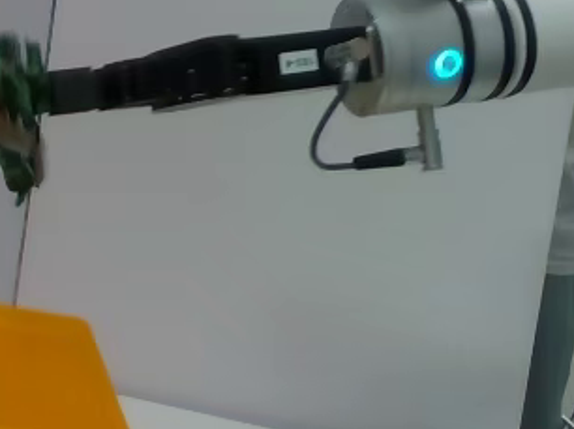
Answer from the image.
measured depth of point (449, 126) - 83 cm
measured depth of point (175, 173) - 88 cm
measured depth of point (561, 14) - 59 cm
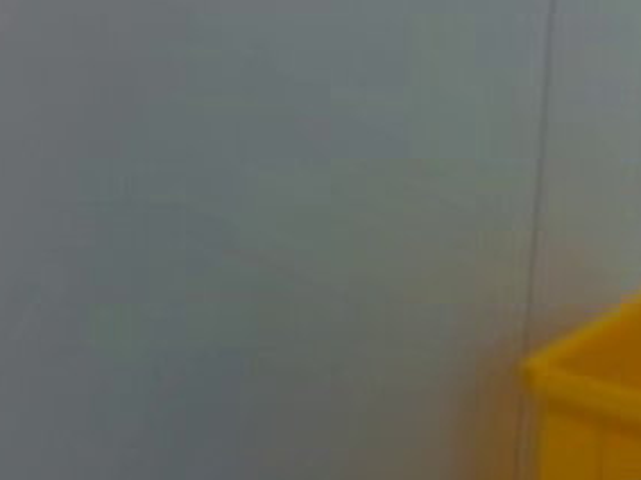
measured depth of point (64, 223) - 39 cm
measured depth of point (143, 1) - 39 cm
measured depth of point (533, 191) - 57 cm
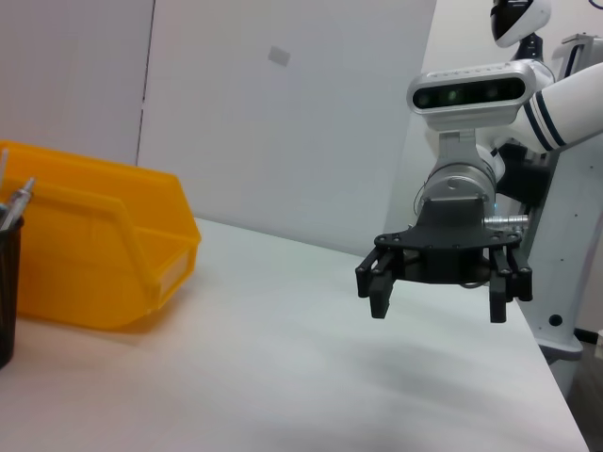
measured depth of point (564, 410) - 51 cm
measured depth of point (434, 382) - 52 cm
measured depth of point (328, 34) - 82 cm
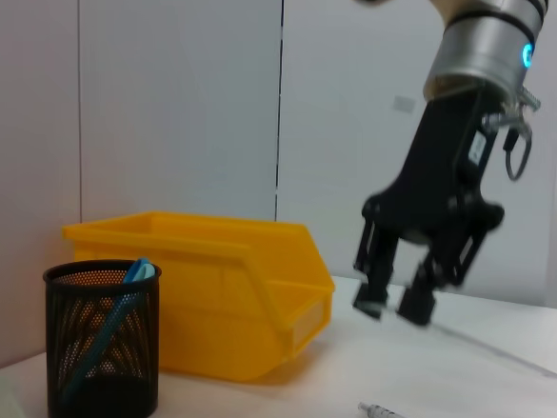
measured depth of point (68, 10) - 55 cm
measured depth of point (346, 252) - 90 cm
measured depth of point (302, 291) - 58 cm
